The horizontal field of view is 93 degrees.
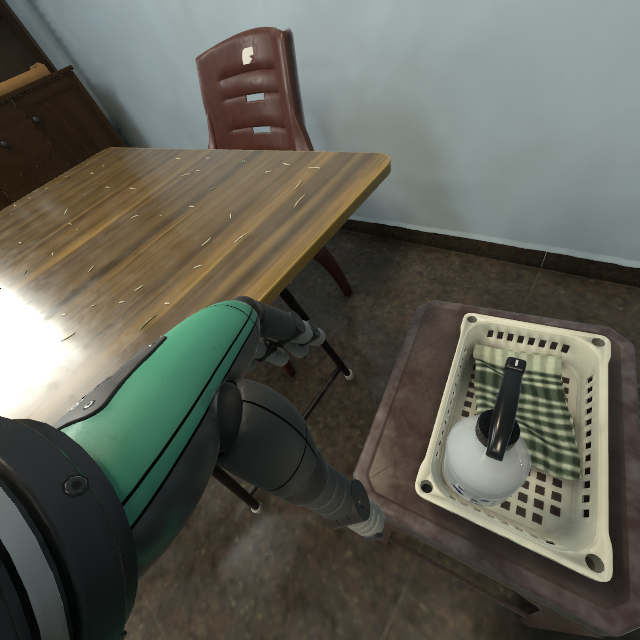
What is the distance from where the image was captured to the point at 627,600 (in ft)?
1.002

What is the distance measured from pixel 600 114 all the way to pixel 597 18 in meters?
0.207

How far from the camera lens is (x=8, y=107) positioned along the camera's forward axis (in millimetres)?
1692

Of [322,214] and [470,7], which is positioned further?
[470,7]

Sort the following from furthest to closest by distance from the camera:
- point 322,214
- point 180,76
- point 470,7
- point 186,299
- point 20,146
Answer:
1. point 20,146
2. point 180,76
3. point 470,7
4. point 322,214
5. point 186,299

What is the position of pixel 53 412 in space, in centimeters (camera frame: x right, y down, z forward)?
(-30.8, 10.7, 34.7)

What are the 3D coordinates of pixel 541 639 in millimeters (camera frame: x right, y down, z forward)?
(457, 659, 620)

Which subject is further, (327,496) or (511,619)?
(511,619)

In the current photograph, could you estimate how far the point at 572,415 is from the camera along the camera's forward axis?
16.38 inches

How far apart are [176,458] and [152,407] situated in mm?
14

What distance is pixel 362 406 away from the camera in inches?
40.67

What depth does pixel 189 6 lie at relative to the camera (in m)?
1.252

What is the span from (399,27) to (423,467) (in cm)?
117.7

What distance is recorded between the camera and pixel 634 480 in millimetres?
359

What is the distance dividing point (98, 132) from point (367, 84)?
196.8 centimetres

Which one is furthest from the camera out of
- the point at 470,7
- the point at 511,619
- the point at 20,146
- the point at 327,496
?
the point at 20,146

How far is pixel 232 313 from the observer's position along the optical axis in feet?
0.398

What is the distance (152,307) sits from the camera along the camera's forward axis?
423mm

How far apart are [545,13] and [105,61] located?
2.385 meters

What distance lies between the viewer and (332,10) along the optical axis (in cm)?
96.1

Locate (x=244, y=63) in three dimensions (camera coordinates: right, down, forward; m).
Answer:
(-0.235, -0.799, 0.936)

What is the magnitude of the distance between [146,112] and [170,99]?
1.303ft

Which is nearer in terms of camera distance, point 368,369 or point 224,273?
point 224,273
